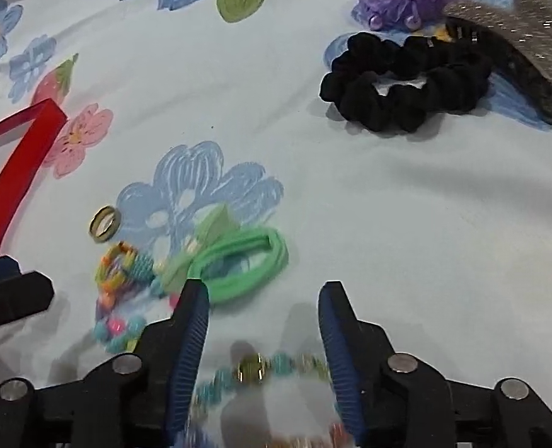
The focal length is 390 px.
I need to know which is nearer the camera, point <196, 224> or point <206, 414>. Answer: Point <206, 414>.
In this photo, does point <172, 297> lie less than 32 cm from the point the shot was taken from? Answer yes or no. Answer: Yes.
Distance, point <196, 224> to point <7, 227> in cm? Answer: 19.0 cm.
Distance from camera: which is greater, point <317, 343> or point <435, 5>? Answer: Point <435, 5>.
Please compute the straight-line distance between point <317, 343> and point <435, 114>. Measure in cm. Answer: 11.9 cm.
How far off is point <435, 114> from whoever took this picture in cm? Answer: 17.3 cm.
